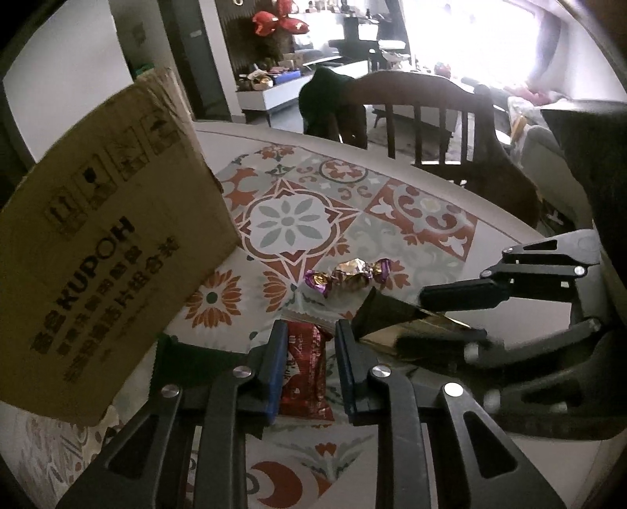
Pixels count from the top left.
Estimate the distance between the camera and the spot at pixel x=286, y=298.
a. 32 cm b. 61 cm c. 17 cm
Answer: c
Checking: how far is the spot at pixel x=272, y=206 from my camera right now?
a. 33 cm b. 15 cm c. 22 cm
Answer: c
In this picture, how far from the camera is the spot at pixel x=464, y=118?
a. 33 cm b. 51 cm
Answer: a
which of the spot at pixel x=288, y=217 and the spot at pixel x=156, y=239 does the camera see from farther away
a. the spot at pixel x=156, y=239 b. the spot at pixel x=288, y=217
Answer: b
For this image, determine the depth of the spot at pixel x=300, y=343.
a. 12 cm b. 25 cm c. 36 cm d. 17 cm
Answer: a
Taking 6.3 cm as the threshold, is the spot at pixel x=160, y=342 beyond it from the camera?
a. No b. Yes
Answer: b
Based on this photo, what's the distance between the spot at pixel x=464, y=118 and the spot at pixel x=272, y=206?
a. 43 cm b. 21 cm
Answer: a
